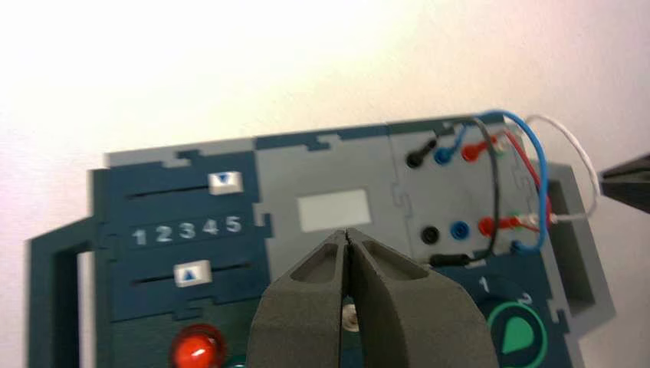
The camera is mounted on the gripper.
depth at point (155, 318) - 20.5 centimetres
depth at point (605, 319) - 24.0 centimetres
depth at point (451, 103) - 36.0 centimetres
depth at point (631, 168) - 19.0 centimetres
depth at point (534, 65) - 38.3 centimetres
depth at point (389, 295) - 8.0 centimetres
